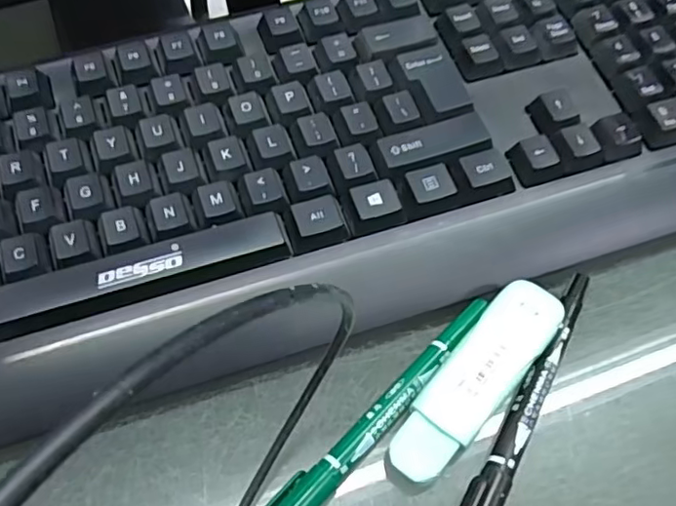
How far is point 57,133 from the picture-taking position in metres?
0.244

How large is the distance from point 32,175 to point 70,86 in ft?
0.153

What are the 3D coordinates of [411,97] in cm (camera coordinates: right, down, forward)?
(3.0, -6.5, 26.4)

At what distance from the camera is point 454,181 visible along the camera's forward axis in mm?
248

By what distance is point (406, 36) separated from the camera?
0.921ft

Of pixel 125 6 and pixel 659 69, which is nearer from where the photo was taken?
pixel 659 69

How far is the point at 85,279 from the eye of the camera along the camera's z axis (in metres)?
0.214

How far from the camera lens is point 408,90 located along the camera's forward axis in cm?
26.6

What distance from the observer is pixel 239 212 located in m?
0.234

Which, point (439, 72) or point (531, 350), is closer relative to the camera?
point (531, 350)

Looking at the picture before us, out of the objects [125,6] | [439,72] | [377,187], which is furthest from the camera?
[125,6]

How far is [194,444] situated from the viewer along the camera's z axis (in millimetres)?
214

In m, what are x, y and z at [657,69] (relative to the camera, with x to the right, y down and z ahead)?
(0.140, -0.080, 0.283)

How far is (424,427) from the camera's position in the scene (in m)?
0.208

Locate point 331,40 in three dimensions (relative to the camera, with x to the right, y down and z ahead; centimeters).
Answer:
(-0.4, -9.3, 27.6)

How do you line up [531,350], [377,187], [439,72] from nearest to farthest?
[531,350]
[377,187]
[439,72]

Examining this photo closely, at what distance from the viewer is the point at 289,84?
263mm

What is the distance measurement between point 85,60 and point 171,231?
9.4 cm

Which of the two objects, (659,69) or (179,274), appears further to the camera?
(659,69)

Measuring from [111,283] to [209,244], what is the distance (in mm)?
39

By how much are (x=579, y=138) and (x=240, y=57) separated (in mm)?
149

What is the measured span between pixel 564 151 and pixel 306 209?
4.37 inches
